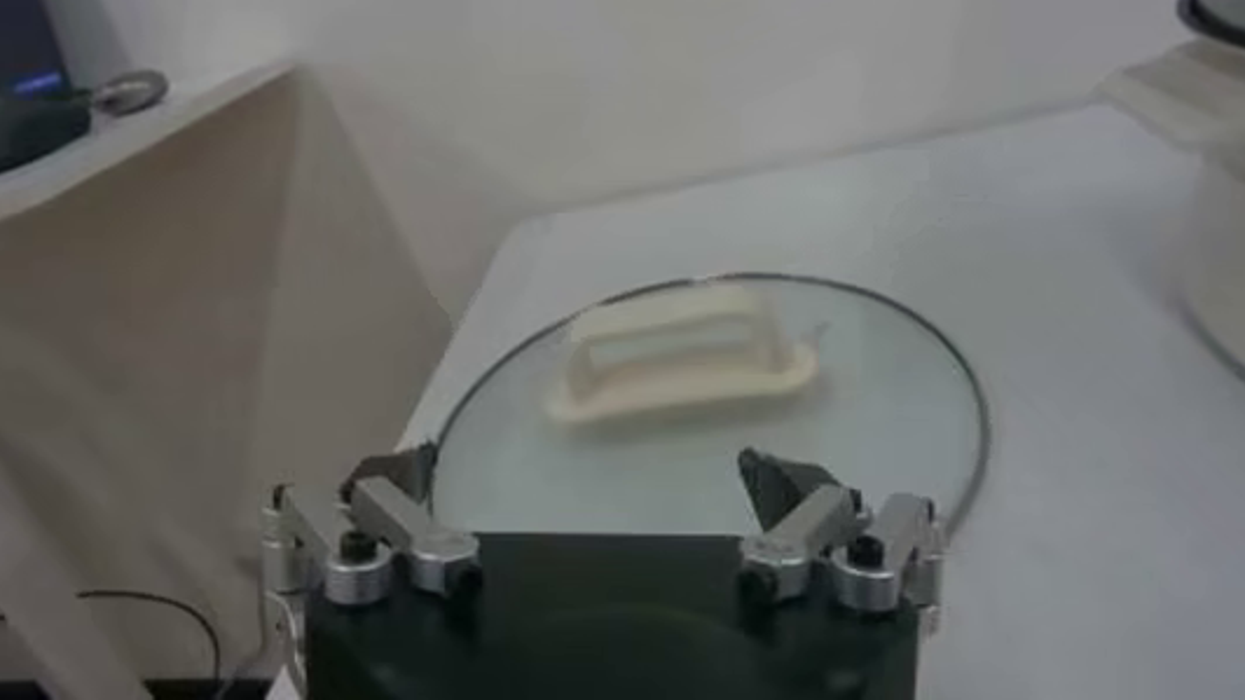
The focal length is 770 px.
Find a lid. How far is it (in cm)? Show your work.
Location: (544, 471)
Endpoints: (462, 403), (984, 403)
Size in the image = 984 - 462 = 522 px
Physical size ≈ 28.0 cm
Depth = focal length · physical size / size in the image = 770 · 28.0 / 522 = 41.3 cm
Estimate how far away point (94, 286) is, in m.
0.905
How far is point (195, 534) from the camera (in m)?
1.076
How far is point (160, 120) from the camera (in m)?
0.551
